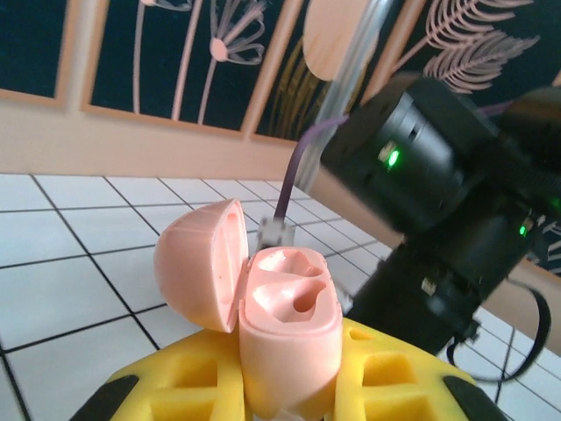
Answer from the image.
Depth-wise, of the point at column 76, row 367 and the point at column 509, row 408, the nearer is the point at column 76, row 367.
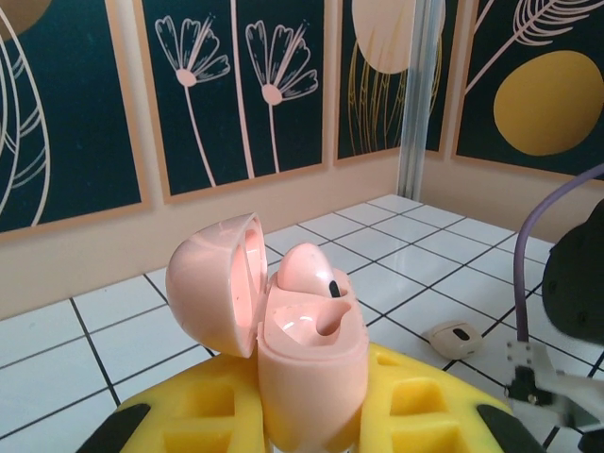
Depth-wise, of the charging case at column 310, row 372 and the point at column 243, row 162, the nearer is the charging case at column 310, row 372.
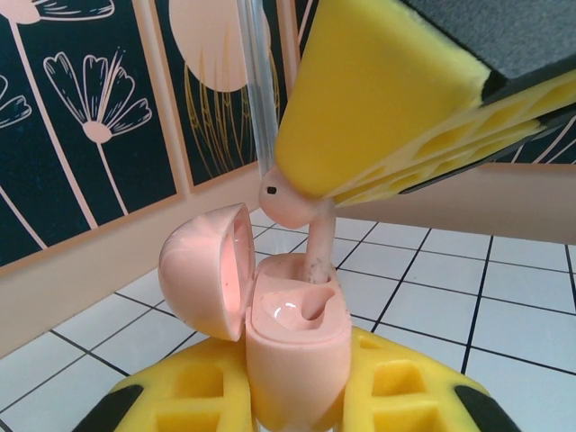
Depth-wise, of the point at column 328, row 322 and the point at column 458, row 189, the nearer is the point at column 328, row 322.
